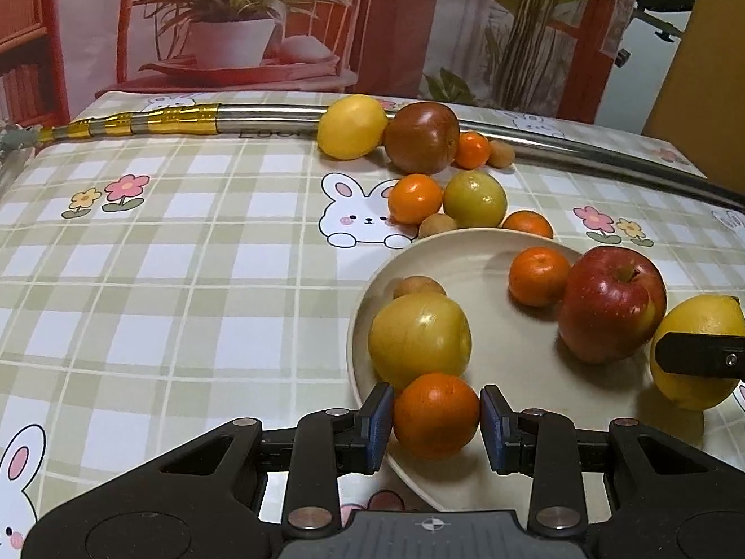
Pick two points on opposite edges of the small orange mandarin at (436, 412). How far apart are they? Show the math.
True size ≈ 3.1 cm
Opposite edges: (436, 372), (436, 461)
Apparent size = 461 - 372 = 89 px
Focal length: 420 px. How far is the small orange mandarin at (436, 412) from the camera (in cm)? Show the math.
Distance from the camera = focal length · true size / apparent size = 420 · 3.1 / 89 = 14.6 cm
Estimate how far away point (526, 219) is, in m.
0.281
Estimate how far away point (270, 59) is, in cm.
56.7
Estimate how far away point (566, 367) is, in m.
0.225
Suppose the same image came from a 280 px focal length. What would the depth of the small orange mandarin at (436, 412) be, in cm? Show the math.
Distance from the camera = focal length · true size / apparent size = 280 · 3.1 / 89 = 9.8 cm
